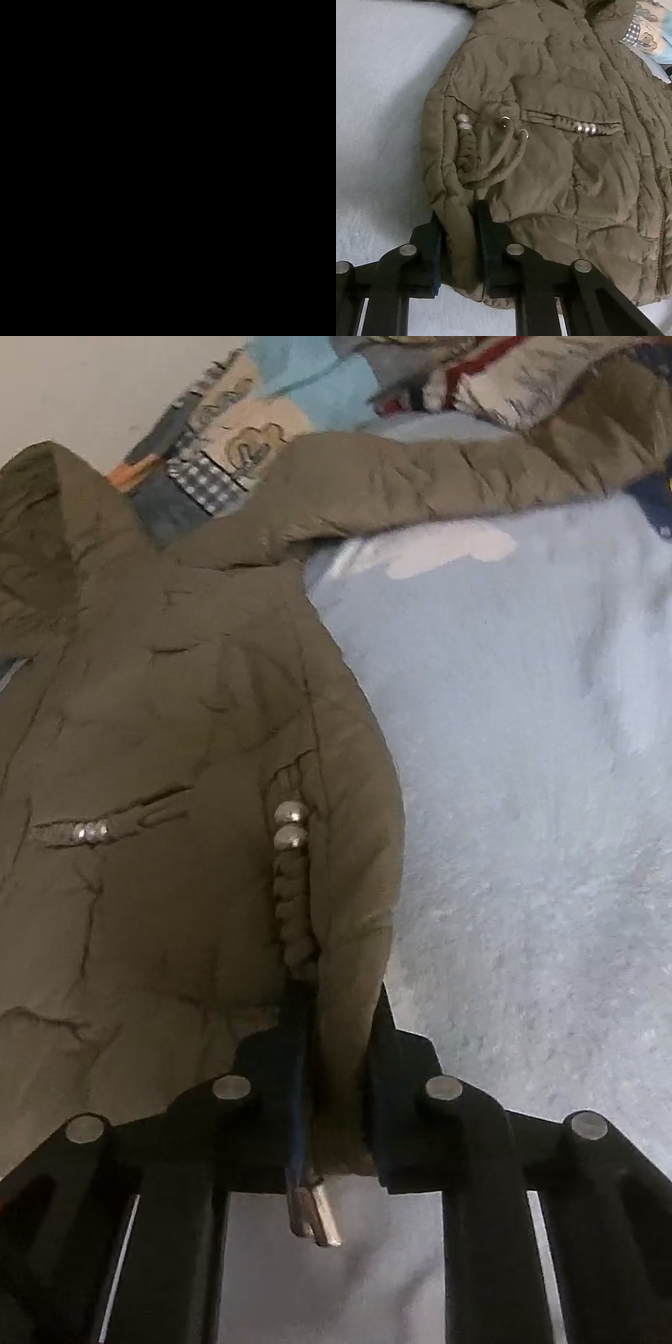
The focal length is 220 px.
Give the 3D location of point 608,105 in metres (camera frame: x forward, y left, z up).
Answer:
(0.232, -0.125, 0.069)

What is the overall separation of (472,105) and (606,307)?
15.3cm

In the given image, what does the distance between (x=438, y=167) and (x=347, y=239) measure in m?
0.082

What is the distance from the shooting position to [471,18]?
0.277 meters

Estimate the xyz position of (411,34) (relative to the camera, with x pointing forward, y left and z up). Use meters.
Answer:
(0.215, 0.106, 0.161)

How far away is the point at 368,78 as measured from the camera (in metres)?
0.170

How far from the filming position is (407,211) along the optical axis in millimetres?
140

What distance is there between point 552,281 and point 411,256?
0.052 m

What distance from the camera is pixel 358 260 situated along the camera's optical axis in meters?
0.113

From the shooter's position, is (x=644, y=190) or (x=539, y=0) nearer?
(x=644, y=190)

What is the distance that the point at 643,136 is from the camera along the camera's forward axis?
0.238 meters

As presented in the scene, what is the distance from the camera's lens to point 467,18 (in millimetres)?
274

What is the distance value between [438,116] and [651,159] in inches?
9.30

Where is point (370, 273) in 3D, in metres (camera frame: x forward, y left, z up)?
(0.062, 0.045, -0.040)

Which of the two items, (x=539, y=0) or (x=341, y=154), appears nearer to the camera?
(x=341, y=154)

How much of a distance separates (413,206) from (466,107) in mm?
82

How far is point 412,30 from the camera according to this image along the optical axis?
0.219m

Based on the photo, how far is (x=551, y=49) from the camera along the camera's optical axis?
9.67 inches

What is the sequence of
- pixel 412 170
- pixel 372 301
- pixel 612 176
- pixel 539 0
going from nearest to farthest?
pixel 372 301 → pixel 412 170 → pixel 612 176 → pixel 539 0

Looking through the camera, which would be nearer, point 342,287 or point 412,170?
point 342,287

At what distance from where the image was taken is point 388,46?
19.5 cm

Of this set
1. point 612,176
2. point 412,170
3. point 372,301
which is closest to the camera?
point 372,301

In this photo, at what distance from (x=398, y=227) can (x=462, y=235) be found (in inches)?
2.45
